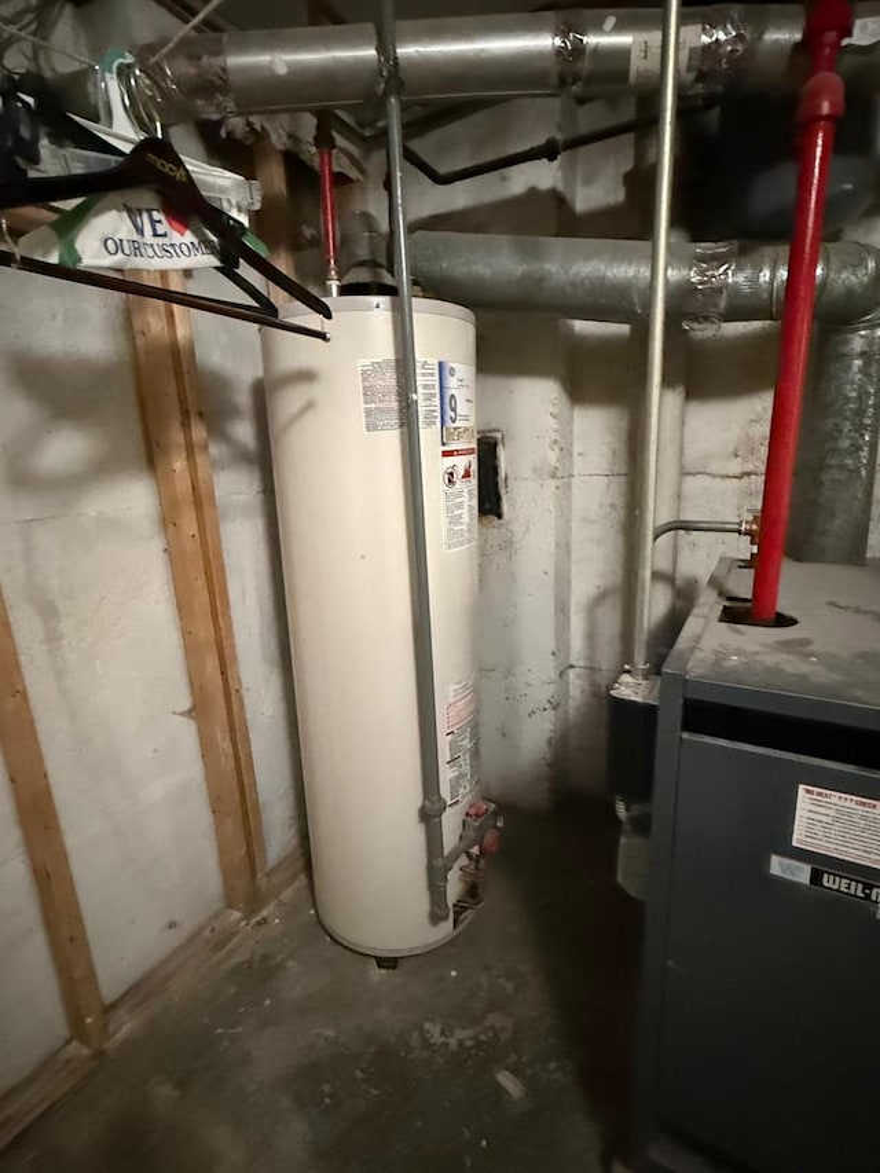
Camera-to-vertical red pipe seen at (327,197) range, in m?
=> 1.47 m
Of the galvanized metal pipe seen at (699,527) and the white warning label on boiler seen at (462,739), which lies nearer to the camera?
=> The galvanized metal pipe
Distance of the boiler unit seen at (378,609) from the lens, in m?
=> 1.51 m
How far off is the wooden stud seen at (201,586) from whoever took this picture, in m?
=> 1.64 m
